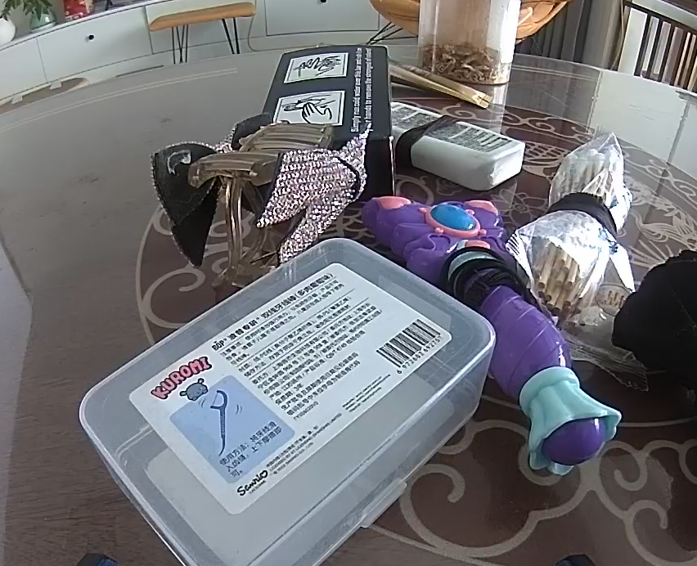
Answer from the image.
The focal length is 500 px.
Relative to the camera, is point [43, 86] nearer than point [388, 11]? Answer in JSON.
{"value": false}

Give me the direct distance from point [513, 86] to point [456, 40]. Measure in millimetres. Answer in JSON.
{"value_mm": 63}

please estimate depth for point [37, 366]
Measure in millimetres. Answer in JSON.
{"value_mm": 149}

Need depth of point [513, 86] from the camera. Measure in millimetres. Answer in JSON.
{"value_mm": 403}

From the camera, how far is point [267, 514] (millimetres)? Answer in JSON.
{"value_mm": 80}

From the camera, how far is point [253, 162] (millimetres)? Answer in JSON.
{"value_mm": 127}

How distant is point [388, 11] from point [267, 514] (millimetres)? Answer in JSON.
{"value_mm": 2031}

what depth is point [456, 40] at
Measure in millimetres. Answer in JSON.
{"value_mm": 383}

